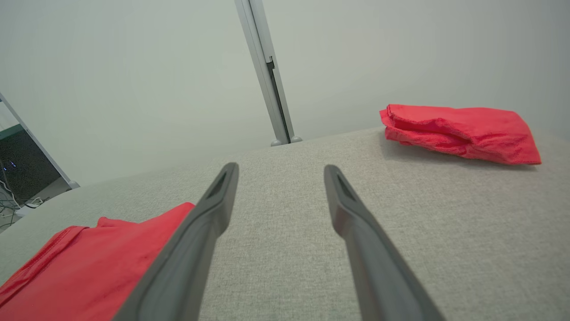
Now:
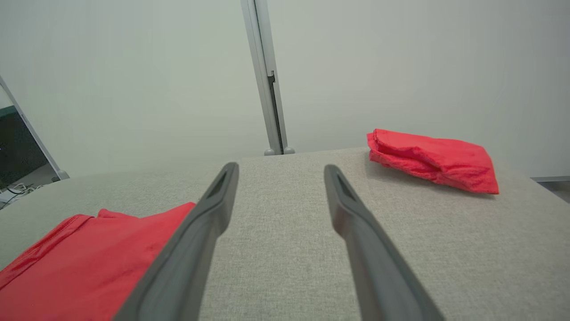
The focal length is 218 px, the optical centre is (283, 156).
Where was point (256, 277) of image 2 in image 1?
[267, 282]
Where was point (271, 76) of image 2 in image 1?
[270, 63]
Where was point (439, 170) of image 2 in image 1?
[468, 142]
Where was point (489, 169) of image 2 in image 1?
[527, 136]
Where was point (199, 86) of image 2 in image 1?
[196, 81]
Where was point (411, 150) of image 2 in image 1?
[434, 122]
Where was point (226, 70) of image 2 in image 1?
[222, 61]
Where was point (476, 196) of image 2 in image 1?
[514, 169]
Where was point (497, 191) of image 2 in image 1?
[539, 161]
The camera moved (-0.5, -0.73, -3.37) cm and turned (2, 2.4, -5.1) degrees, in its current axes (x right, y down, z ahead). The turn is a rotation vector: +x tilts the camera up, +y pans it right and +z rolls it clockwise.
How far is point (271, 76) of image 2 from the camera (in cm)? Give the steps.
Same point in image 1: (270, 63)
Lens distortion: small
With the camera's turn undone = (270, 63) rotated by (-2, -2.4, 5.1) degrees = (269, 70)
Shift in y = 70 − 76 = -6 px, too small to triangulate
Depth by eye ≈ 68.6 cm
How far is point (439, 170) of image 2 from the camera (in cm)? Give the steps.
Same point in image 1: (468, 142)
Lens distortion: too large to triangulate
Depth by eye ≈ 29.1 cm
